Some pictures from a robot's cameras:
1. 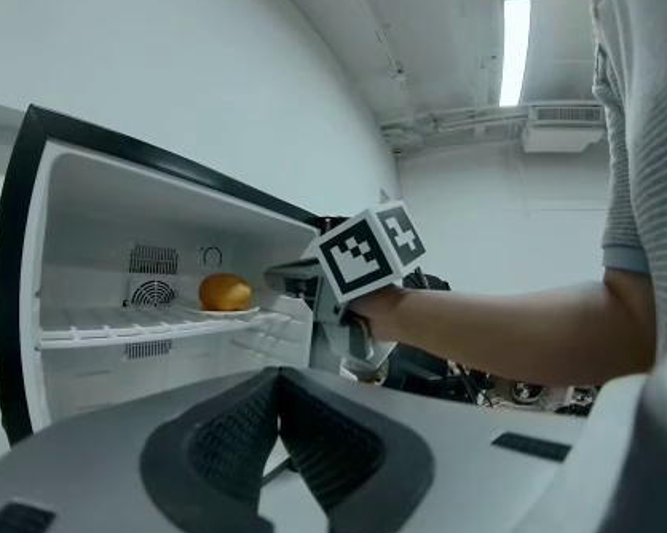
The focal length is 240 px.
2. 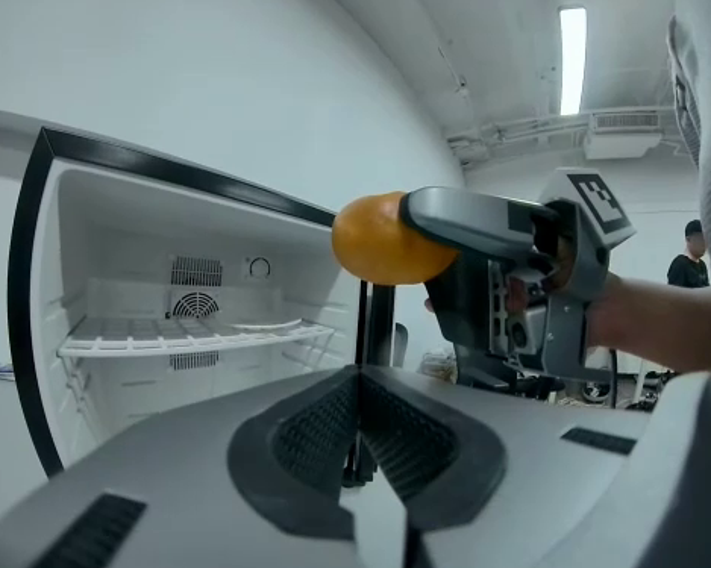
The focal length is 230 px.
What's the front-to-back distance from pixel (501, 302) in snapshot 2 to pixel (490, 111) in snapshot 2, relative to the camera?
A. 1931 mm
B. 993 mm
A.
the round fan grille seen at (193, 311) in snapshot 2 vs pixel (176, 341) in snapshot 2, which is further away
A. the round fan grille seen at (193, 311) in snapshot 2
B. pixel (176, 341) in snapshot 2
A.
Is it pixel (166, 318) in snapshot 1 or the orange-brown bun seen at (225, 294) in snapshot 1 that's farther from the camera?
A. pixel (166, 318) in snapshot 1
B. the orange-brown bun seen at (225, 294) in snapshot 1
B.
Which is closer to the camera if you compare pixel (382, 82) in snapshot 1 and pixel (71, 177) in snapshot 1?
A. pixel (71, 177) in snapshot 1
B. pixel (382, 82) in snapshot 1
A.
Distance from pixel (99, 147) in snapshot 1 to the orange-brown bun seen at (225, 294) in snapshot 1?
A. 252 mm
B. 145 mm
A.
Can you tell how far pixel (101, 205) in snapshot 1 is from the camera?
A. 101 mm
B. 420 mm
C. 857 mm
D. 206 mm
D.
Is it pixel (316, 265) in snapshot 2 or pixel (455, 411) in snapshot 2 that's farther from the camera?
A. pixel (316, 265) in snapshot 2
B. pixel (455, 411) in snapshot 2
A.
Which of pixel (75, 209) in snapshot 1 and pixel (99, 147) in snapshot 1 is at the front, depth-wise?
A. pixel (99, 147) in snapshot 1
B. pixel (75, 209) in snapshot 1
A.
